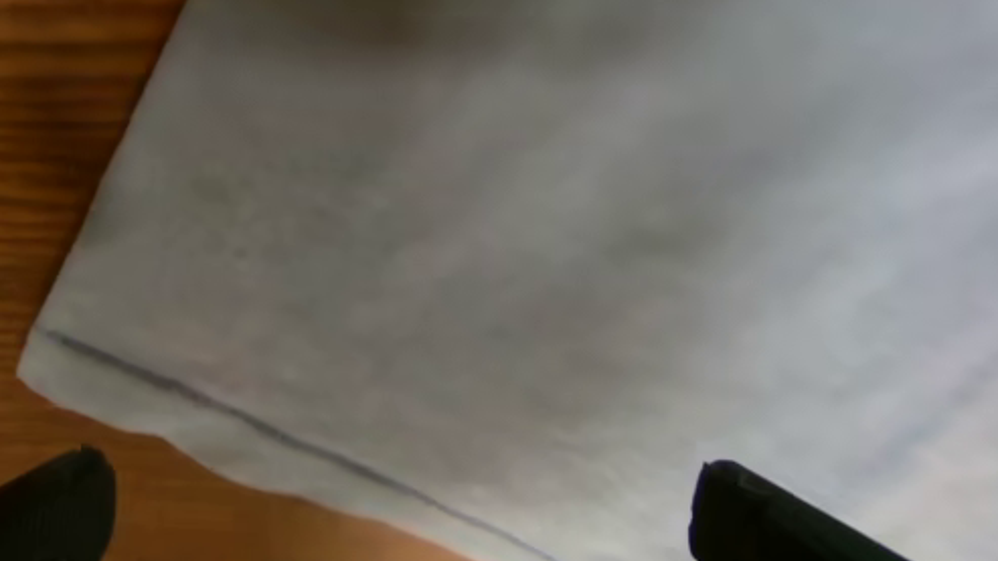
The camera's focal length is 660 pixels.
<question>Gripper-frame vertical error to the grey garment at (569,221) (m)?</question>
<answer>Shift 0.026 metres up.</answer>
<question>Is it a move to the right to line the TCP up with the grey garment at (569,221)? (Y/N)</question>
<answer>Y</answer>
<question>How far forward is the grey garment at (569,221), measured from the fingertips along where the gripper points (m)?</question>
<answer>The grey garment at (569,221): 0.036 metres.</answer>
